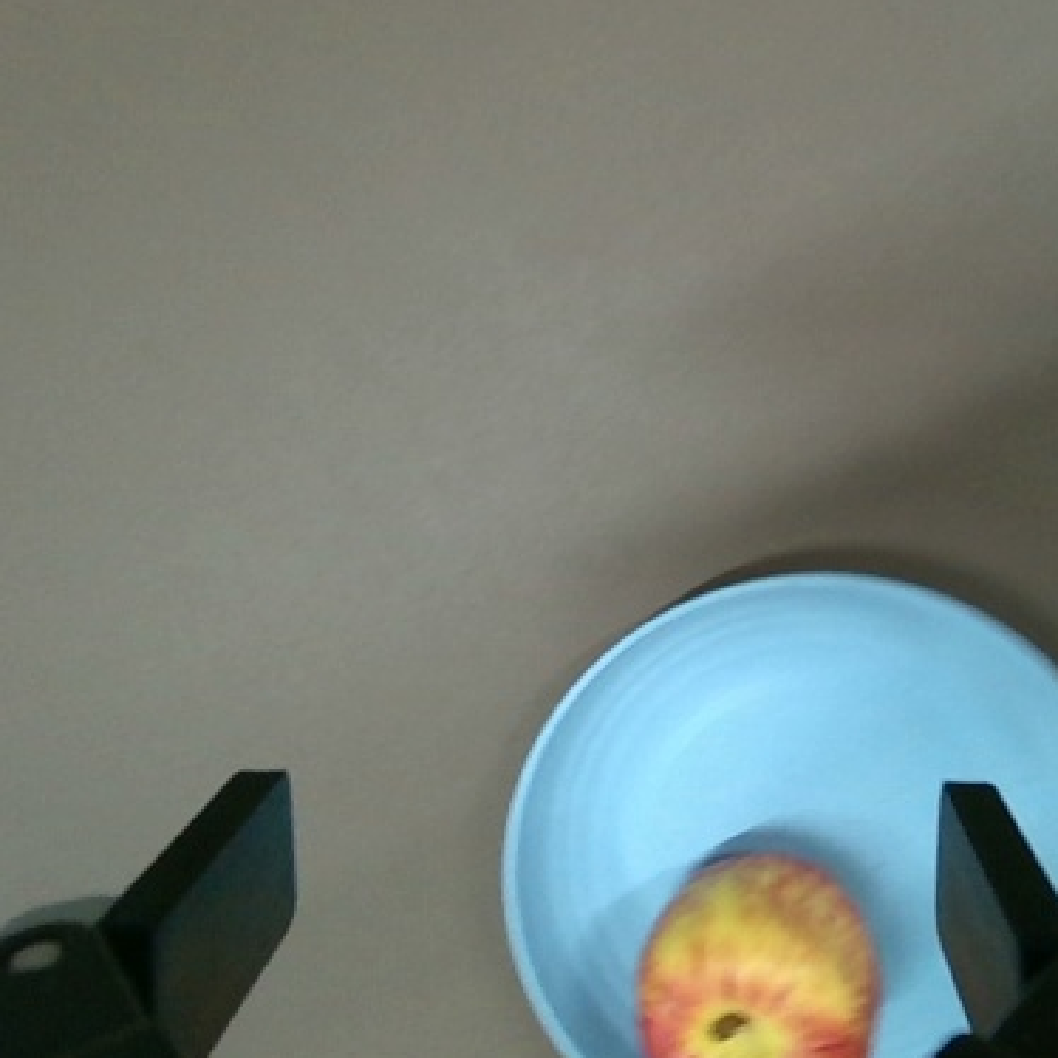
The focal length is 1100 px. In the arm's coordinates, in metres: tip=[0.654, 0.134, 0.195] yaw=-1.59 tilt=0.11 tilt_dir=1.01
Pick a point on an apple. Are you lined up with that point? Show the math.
Apple: pixel (756, 991)
Going straight down, the gripper lands at: (711, 607)
Error right in the image ≈ 0.014 m
Error up in the image ≈ -0.100 m
Image right, in the arm's axes = (cos(yaw), sin(yaw)) = (cos(-1.59), sin(-1.59)) = (-0.019, -1.000)
Image up, in the arm's axes = (-sin(yaw), cos(yaw)) = (1.000, -0.019)
Move = error right × image right + error up × image up = 0.014 × (-0.019, -1.000) + (-0.100) × (1.000, -0.019) = (-0.100, -0.012) m
Target = tip + move = (0.654, 0.134) + (-0.100, -0.012) = (0.554, 0.122) m
Length of the move = √((-0.100)² + (-0.012)²) = 0.101 m
Lined up (within 0.02 m)? 0.101 ≥ 0.02, so no
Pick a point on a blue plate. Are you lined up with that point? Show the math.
Blue plate: pixel (787, 714)
Going straight down, the gripper lands at: (711, 607)
Error right in the image ≈ 0.023 m
Error up in the image ≈ -0.038 m
Image right, in the arm's axes = (cos(yaw), sin(yaw)) = (cos(-1.59), sin(-1.59)) = (-0.019, -1.000)
Image up, in the arm's axes = (-sin(yaw), cos(yaw)) = (1.000, -0.019)
Move = error right × image right + error up × image up = 0.023 × (-0.019, -1.000) + (-0.038) × (1.000, -0.019) = (-0.038, -0.022) m
Target = tip + move = (0.654, 0.134) + (-0.038, -0.022) = (0.616, 0.112) m
Length of the move = √((-0.038)² + (-0.022)²) = 0.044 m
Lined up (within 0.02 m)? 0.044 ≥ 0.02, so no
